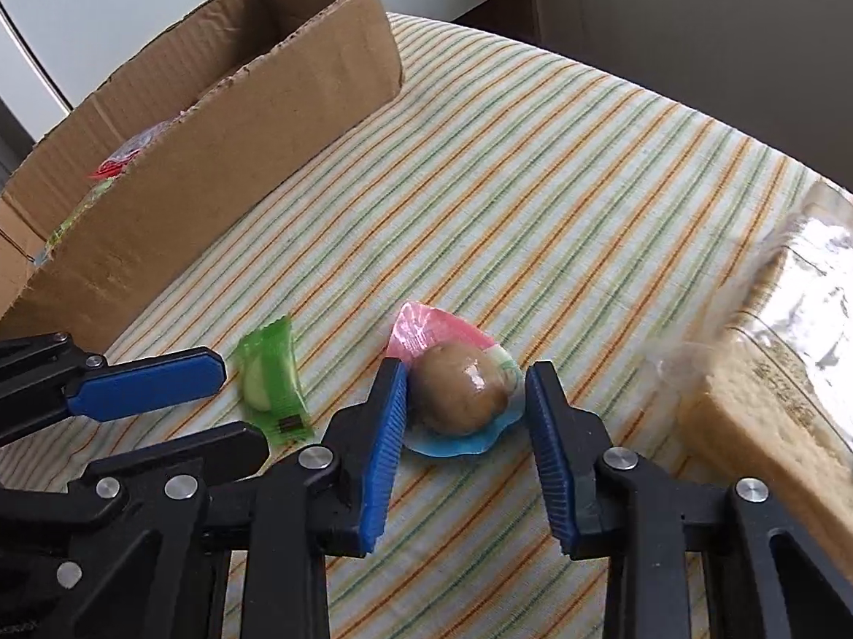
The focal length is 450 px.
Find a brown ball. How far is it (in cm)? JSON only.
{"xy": [457, 383], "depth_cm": 11.5}
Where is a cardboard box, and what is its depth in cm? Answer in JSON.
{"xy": [290, 57], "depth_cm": 15.7}
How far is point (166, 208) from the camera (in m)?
0.15
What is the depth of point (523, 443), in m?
0.12
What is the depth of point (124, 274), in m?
0.15
